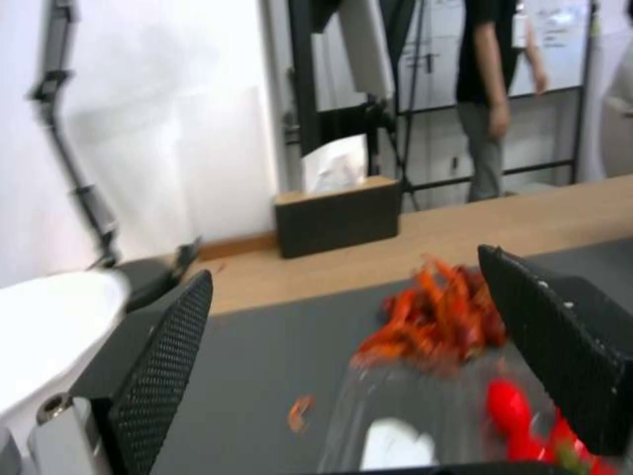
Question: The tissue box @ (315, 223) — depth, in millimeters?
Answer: Depth: 570 mm.

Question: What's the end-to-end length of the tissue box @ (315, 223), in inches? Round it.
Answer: 9 in, roughly.

